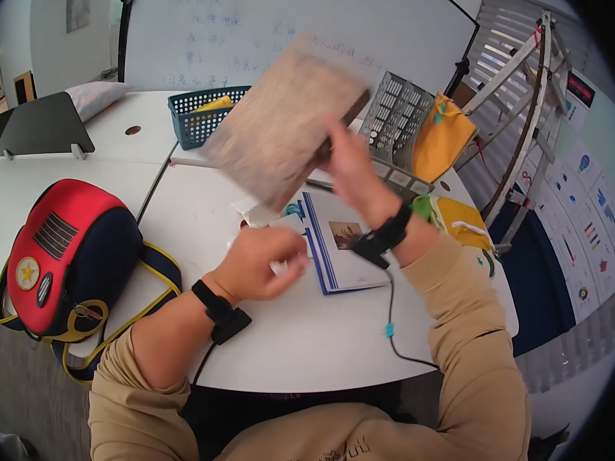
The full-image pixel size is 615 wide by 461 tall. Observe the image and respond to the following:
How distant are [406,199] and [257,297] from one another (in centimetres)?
55.8

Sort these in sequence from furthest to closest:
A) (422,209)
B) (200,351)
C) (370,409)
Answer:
(422,209) → (370,409) → (200,351)

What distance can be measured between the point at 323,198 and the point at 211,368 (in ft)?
1.425

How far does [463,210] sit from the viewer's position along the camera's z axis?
564 millimetres

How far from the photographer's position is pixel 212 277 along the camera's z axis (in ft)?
1.056

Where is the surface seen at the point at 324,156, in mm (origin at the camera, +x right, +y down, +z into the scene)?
(29, -118, 361)

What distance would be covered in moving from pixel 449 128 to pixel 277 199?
1.922 feet

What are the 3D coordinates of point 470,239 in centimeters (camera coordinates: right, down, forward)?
(43.4, 2.7, 51.6)

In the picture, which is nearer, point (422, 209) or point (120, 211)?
point (120, 211)

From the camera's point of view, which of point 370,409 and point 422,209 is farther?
point 422,209

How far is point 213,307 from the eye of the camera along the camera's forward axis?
0.971 feet

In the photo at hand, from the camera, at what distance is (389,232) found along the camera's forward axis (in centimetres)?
32.8

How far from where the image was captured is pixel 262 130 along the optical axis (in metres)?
0.342

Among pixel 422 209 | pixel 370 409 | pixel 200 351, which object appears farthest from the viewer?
pixel 422 209

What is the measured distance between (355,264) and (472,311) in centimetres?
26.6

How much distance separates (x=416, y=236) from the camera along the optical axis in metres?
0.311

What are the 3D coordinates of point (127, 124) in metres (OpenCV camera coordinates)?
(-0.626, -0.375, 0.586)

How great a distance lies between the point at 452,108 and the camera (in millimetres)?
530

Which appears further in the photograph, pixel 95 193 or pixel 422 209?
pixel 422 209

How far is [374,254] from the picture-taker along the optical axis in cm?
34.8

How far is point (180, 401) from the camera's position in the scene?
0.240m

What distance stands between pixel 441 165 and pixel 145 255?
769 mm

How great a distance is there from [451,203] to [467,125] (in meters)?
0.228
